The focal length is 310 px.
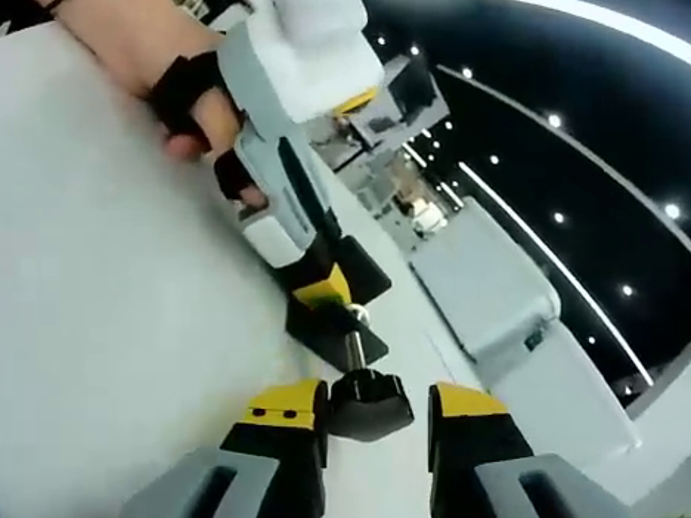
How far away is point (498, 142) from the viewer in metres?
3.981

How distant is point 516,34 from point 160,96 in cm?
344.0

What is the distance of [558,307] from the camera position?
0.660 m

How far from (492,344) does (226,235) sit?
0.772 m

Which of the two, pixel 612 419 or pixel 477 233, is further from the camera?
pixel 477 233

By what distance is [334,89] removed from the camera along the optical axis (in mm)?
119

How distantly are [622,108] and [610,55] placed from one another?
50.9 cm

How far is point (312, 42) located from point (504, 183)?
16.640 feet

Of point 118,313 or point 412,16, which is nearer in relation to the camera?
point 118,313

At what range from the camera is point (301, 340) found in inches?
6.46

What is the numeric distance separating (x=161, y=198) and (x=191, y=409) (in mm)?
97

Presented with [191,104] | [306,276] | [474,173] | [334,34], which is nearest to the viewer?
[334,34]

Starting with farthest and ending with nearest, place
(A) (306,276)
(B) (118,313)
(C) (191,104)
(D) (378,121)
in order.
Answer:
(D) (378,121) > (A) (306,276) > (C) (191,104) > (B) (118,313)

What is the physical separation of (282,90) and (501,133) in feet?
15.144

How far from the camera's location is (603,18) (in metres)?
0.865

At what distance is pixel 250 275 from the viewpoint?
164mm

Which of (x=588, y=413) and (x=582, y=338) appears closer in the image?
(x=588, y=413)

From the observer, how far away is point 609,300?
3368 mm

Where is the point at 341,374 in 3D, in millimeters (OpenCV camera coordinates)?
(-3, 69, 179)

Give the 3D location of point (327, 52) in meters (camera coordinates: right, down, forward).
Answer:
(-0.010, -0.086, 0.110)

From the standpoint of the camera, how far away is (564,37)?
166.1 cm

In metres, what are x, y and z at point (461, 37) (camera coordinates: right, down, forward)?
(1.362, -2.715, 2.914)

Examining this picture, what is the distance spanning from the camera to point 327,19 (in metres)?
0.095
